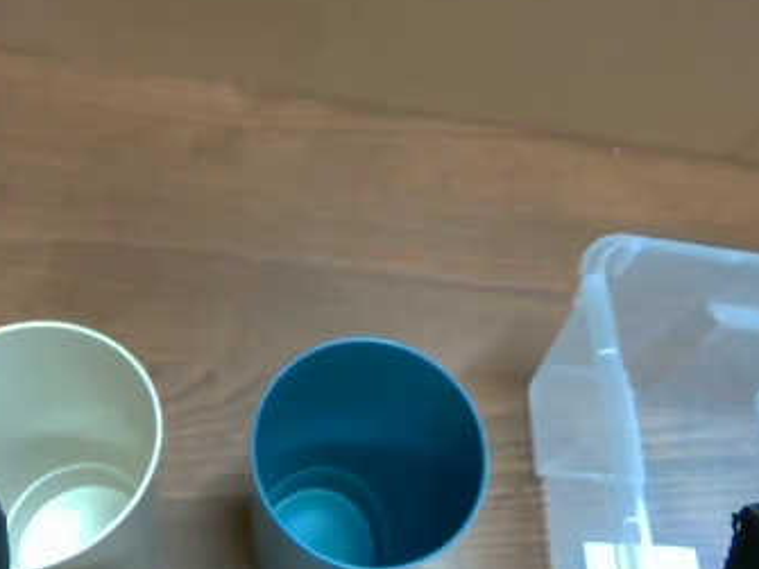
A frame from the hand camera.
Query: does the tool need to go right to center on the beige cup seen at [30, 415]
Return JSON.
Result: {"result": false}
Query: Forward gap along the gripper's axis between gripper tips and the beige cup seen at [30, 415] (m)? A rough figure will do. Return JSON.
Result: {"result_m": 0.19}
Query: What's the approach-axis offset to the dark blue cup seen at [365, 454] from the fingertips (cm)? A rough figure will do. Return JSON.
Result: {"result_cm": 24}
